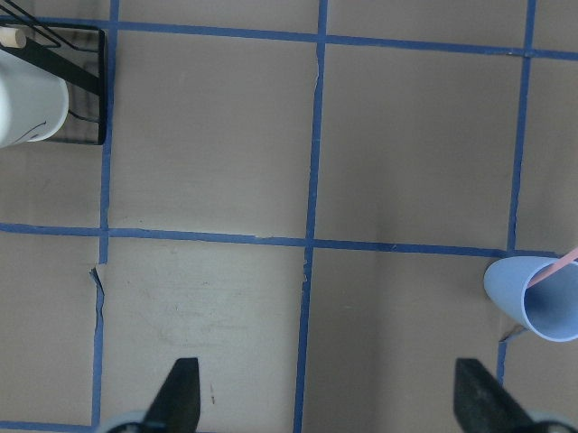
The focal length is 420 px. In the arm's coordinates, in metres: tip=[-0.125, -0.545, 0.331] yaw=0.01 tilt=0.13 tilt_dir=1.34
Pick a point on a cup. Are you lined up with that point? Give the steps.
Cup: pixel (545, 307)
Going straight down, the gripper lands at: (296, 269)
Gap right in the picture ~ 0.277 m
Gap up in the picture ~ -0.045 m
Picture right, in the arm's axes = (cos(yaw), sin(yaw)) = (cos(0.01), sin(0.01)) = (1.000, 0.010)
Picture up, in the arm's axes = (-sin(yaw), cos(yaw)) = (-0.010, 1.000)
Move = gap right * picture right + gap up * picture up = 0.277 * (1.000, 0.010) + (-0.045) * (-0.010, 1.000) = (0.277, -0.042) m
Goal = tip + move = (-0.125, -0.545) + (0.277, -0.042) = (0.152, -0.587) m
Length of the move = sqrt(0.277**2 + (-0.042)**2) = 0.280 m
Lined up (within 0.02 m)? 0.280 >= 0.02, so no
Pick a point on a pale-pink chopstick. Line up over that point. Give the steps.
Pale-pink chopstick: pixel (554, 268)
Going straight down, the gripper lands at: (296, 269)
Gap right in the picture ~ 0.248 m
Gap up in the picture ~ 0.007 m
Picture right, in the arm's axes = (cos(yaw), sin(yaw)) = (cos(0.01), sin(0.01)) = (1.000, 0.010)
Picture up, in the arm's axes = (-sin(yaw), cos(yaw)) = (-0.010, 1.000)
Move = gap right * picture right + gap up * picture up = 0.248 * (1.000, 0.010) + 0.007 * (-0.010, 1.000) = (0.248, 0.009) m
Goal = tip + move = (-0.125, -0.545) + (0.248, 0.009) = (0.123, -0.536) m
Length of the move = sqrt(0.248**2 + 0.009**2) = 0.248 m
Lined up before the move (within 0.02 m)? 0.248 >= 0.02, so no
